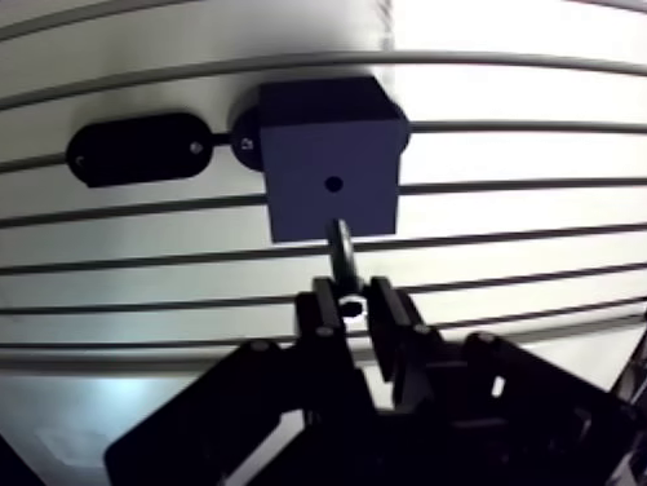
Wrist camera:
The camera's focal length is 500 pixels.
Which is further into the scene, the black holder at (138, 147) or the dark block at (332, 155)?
The black holder
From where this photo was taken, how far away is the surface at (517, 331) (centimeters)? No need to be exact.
47 cm
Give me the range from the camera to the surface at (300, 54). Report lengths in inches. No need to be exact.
12 in
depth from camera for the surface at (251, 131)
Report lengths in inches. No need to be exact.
12 in
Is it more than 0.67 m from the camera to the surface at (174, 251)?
No
